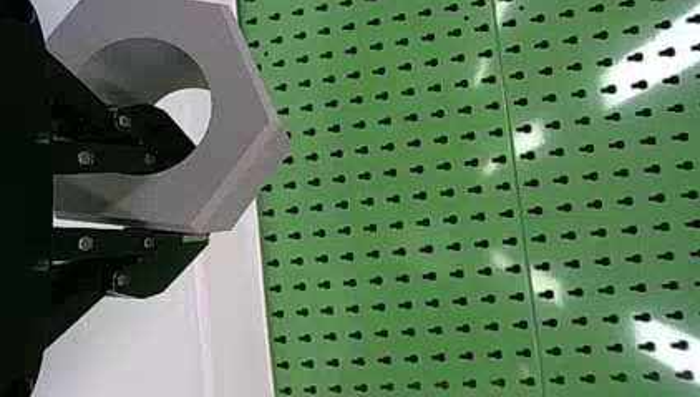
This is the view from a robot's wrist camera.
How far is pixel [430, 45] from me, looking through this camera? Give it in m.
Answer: 0.717 m
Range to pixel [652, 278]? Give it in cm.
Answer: 62.8 cm
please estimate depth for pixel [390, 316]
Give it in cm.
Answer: 70.0 cm
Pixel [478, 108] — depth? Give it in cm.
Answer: 69.6 cm
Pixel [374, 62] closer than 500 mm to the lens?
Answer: no
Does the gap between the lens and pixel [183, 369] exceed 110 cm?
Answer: no
